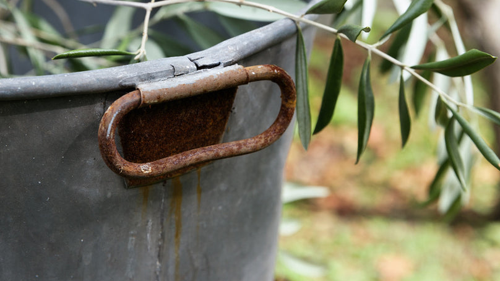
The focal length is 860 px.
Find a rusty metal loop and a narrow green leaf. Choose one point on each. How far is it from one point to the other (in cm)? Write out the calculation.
Rusty metal loop: at (185, 91), depth ≈ 42.0 cm
Narrow green leaf: at (302, 90), depth ≈ 50.3 cm
Offset in the image plane ≈ 6.8 cm
Depth offset = 50.3 - 42.0 = 8.3 cm
Total distance = √(offset in the image plane² + depth offset²) = √(6.8² + 8.3²) = 10.7 cm
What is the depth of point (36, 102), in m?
0.407
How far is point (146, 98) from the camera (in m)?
0.409
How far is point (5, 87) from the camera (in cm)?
39.9
